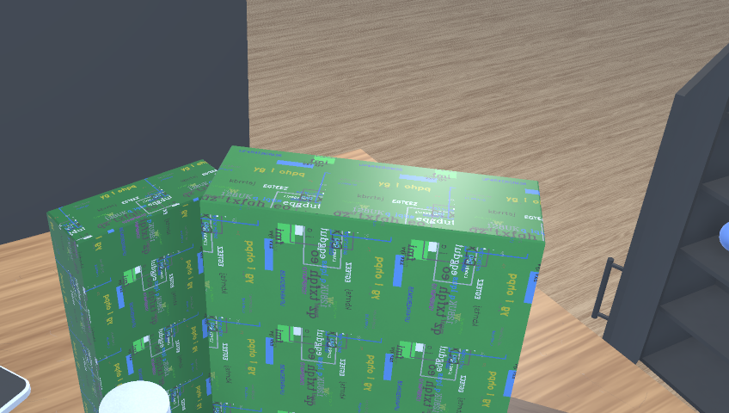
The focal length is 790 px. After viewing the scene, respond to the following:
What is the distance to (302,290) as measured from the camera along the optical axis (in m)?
0.380

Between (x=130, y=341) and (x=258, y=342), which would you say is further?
(x=130, y=341)

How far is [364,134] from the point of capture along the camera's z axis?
265.5 centimetres

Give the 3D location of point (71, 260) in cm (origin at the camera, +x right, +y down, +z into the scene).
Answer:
(-15.2, 2.8, 40.7)

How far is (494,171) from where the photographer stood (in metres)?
2.498

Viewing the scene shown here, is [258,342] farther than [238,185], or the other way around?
[258,342]

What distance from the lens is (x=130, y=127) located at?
105.7 centimetres

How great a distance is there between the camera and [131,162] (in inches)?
42.66

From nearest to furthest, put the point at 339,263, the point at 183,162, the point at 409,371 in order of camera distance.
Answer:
1. the point at 339,263
2. the point at 409,371
3. the point at 183,162

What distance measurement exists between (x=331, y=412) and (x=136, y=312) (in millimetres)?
122

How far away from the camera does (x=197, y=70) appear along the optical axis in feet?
3.515

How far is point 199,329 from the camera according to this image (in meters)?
0.479

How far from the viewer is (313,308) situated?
15.16 inches

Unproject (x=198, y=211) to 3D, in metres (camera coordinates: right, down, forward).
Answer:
(-0.092, 0.003, 0.437)

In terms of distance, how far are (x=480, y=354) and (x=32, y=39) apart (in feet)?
2.475

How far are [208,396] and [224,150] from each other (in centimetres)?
68.7

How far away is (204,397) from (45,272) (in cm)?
24.0

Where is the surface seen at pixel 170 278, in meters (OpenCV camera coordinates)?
(-0.110, 0.041, 0.445)

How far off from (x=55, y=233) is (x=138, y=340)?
79 mm

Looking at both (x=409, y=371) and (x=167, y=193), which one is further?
(x=167, y=193)

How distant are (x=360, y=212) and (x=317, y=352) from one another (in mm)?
86

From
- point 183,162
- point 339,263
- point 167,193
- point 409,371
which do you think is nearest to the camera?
point 339,263

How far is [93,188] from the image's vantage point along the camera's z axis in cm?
107.0
